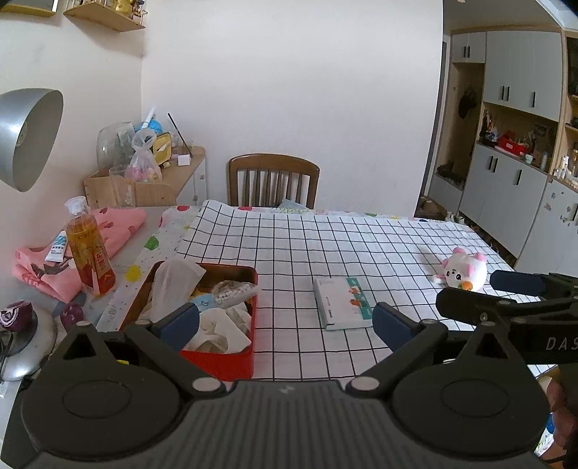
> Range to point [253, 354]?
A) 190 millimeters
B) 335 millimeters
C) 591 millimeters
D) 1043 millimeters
B) 335 millimeters
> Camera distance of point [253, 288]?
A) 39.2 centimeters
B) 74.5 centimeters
A) 39.2 centimeters
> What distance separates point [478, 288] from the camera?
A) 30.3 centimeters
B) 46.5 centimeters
B) 46.5 centimeters
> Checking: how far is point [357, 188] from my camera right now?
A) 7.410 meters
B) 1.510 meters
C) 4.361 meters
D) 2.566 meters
B) 1.510 meters
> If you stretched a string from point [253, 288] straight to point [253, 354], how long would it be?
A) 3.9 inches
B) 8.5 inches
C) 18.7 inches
A) 3.9 inches
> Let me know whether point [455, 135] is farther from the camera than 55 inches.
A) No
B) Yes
B) Yes
